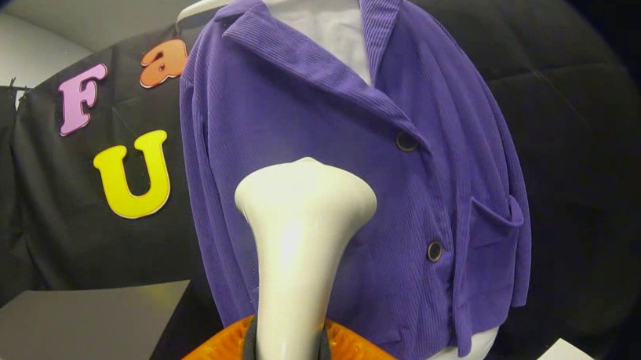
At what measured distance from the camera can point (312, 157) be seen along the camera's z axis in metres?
0.237

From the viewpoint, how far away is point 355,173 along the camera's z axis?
238mm

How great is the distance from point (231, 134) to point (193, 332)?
0.292 meters

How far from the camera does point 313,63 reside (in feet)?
0.733

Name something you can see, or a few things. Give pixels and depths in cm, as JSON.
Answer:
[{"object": "purple jacket", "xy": [358, 144], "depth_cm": 23.8}, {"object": "garment steamer", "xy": [300, 260], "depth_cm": 11.6}]

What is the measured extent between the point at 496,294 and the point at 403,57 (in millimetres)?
341

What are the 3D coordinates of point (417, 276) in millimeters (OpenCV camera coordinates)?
(96, 101, 216)

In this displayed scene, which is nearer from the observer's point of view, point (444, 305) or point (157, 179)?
point (444, 305)

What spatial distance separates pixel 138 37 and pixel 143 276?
1.130 meters

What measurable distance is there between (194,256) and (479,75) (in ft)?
2.944

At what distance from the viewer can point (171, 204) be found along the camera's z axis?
733 millimetres

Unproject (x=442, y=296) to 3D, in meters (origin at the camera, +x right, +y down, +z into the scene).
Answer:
(0.134, 0.132, 0.222)

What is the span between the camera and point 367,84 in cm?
23.5

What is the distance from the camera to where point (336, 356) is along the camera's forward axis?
0.084 m

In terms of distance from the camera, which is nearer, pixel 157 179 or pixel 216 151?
pixel 216 151

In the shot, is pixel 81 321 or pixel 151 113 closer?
pixel 81 321

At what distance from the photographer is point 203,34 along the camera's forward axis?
0.242 m

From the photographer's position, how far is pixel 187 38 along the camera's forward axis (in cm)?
78.0
